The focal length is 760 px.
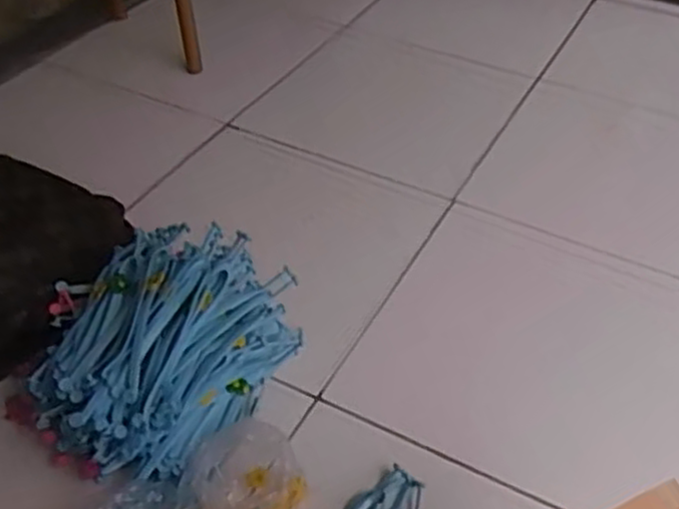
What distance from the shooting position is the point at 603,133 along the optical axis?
4.014ft

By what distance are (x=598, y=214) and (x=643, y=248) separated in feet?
0.287

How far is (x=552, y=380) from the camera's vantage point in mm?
975

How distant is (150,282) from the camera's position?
74.4 cm

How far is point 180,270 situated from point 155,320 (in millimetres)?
54

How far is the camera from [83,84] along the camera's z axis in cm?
123.6

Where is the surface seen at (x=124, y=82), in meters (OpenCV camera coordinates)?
(-0.357, -0.286, 1.278)

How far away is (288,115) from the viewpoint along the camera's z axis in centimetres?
132.6

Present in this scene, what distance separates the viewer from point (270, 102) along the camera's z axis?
129.1 cm

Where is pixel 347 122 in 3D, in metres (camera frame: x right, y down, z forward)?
(0.015, -0.237, 1.366)

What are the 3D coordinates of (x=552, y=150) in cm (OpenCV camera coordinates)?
(34.0, -16.6, 120.6)

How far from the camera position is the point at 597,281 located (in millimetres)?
973

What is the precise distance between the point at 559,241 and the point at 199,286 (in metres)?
0.492

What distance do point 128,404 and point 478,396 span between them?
48.8 cm

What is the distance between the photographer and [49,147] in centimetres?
121.7

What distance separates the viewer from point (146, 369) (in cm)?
70.0

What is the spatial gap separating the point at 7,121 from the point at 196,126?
27.6 centimetres

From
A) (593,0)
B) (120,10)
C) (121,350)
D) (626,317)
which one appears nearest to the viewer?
(121,350)

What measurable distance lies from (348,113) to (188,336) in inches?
28.49

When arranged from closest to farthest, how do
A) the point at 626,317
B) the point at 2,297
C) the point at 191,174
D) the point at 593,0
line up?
the point at 2,297 → the point at 626,317 → the point at 191,174 → the point at 593,0

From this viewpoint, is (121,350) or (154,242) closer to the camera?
(121,350)

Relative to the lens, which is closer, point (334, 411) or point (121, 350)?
point (121, 350)
